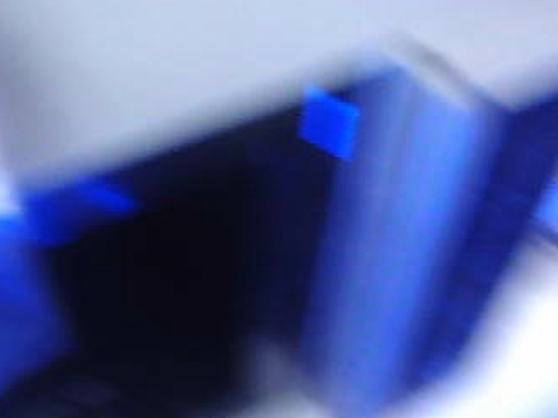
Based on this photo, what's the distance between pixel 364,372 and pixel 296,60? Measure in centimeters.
18.6 cm
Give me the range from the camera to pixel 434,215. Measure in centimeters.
27.4 cm
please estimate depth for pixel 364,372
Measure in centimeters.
37.3 cm
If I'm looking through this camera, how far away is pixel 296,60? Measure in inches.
9.3 in
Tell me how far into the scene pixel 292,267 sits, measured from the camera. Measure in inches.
12.8 in
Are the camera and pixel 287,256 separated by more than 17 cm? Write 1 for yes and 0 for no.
1
